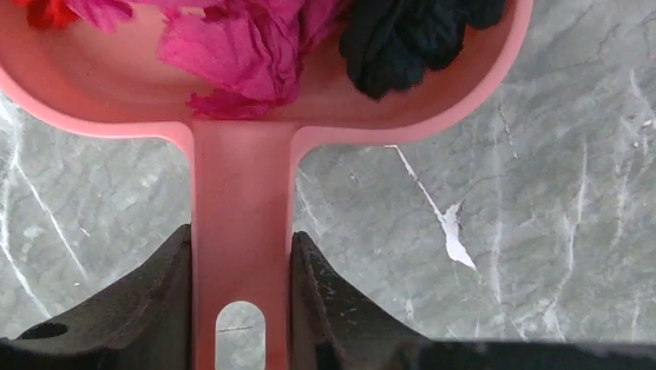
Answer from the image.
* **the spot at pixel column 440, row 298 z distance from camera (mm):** 222
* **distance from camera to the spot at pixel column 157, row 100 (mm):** 134
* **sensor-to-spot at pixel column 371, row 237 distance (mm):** 206
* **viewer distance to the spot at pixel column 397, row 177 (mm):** 194
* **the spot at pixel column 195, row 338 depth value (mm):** 120
